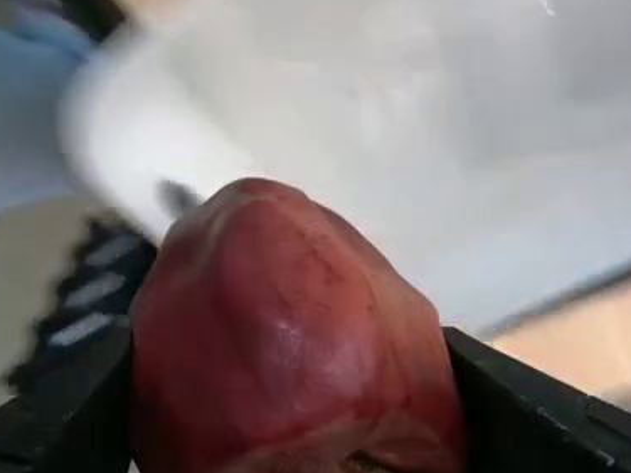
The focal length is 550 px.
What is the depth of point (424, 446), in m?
0.087
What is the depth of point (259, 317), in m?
0.081
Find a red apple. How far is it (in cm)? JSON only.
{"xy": [293, 377], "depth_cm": 7.7}
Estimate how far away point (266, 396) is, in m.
0.078
